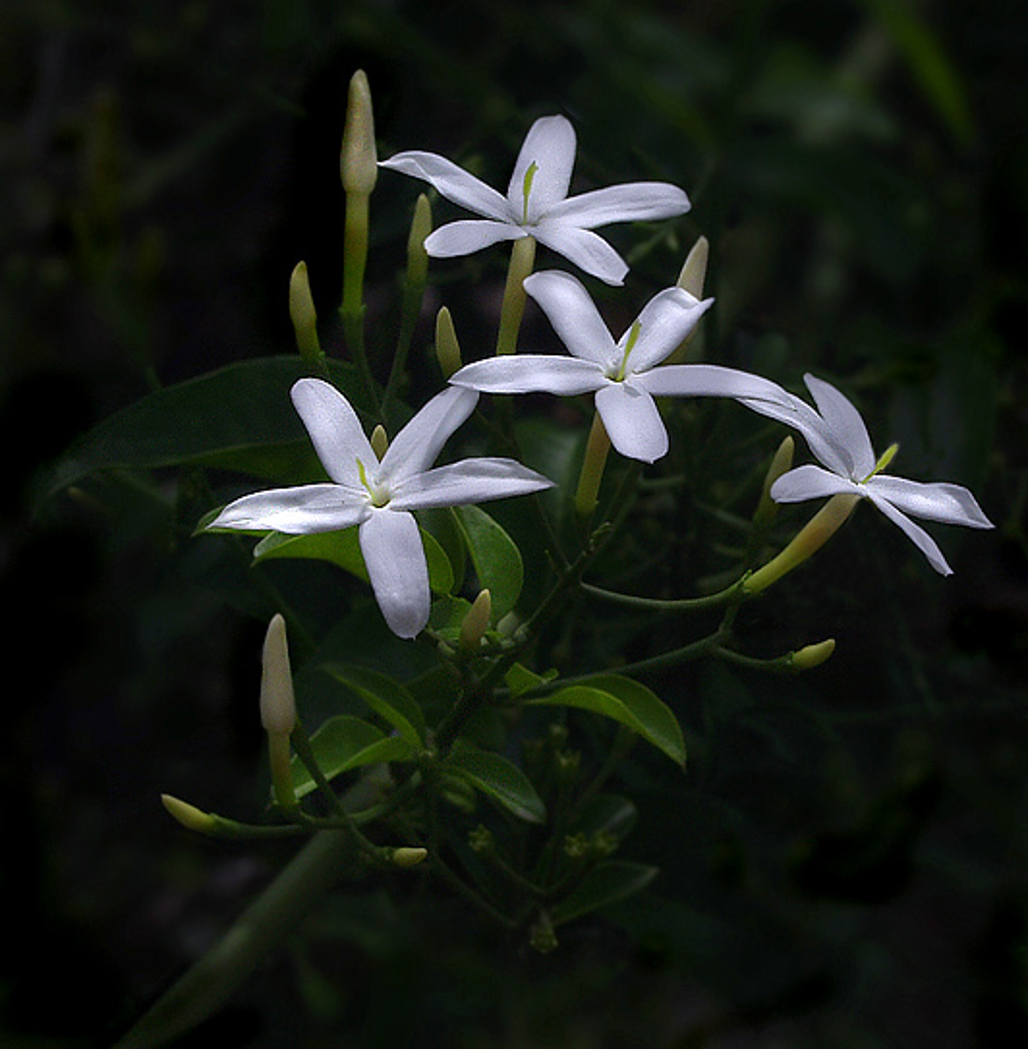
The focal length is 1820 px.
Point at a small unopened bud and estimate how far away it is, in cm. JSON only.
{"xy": [358, 140], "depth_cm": 21.2}
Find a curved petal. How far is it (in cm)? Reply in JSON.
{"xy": [296, 510], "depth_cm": 18.3}
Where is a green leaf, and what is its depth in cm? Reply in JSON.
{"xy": [207, 424], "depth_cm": 21.0}
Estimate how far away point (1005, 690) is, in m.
0.271
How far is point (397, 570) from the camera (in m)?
0.178
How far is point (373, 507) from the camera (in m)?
0.186
